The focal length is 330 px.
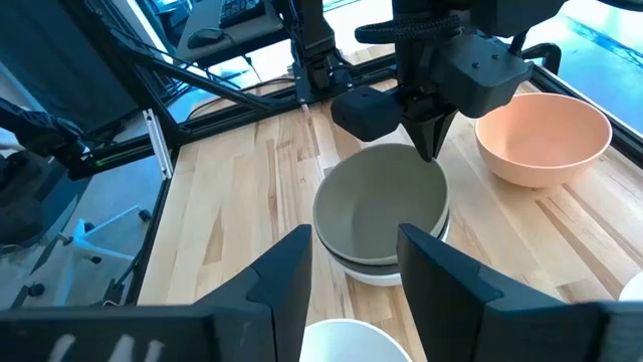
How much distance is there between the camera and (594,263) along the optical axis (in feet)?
1.186

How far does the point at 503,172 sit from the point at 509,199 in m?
0.048

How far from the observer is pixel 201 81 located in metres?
0.683

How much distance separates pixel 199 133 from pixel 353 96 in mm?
566

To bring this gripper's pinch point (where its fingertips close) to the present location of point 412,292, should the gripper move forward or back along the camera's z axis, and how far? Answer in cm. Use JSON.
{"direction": "back", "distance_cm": 1.8}

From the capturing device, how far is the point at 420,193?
14.40 inches

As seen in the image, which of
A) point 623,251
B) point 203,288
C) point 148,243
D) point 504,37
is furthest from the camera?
point 148,243

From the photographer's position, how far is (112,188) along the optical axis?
7.341ft

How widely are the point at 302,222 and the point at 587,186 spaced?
1.295 ft

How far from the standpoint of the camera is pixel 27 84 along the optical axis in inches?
93.77

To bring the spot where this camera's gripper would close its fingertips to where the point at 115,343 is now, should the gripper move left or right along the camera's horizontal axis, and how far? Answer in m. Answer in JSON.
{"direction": "left", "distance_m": 0.035}

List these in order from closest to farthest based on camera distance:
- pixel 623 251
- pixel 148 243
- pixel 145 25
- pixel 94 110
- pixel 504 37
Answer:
pixel 504 37 < pixel 623 251 < pixel 148 243 < pixel 94 110 < pixel 145 25

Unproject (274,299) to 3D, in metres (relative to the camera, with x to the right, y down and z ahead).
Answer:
(-0.010, 0.022, 0.061)

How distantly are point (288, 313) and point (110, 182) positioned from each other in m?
2.709

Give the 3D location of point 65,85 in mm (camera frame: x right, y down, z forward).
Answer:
(-2008, -734, 2474)

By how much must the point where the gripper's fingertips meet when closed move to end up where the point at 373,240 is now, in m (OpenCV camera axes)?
(0.039, 0.045, 0.243)

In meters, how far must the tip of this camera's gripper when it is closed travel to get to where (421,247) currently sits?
0.028

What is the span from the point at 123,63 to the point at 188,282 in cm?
43.7

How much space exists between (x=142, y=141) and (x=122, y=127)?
102.04 inches

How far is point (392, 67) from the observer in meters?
0.744

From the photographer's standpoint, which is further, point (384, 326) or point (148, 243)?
point (148, 243)

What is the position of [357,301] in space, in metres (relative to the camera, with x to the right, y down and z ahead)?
(0.037, 0.148, 0.403)

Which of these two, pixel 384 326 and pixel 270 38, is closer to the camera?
pixel 384 326

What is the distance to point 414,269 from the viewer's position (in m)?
0.089

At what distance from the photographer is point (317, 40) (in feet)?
2.031

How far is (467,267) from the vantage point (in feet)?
0.239

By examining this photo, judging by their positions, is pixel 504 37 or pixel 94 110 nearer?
pixel 504 37
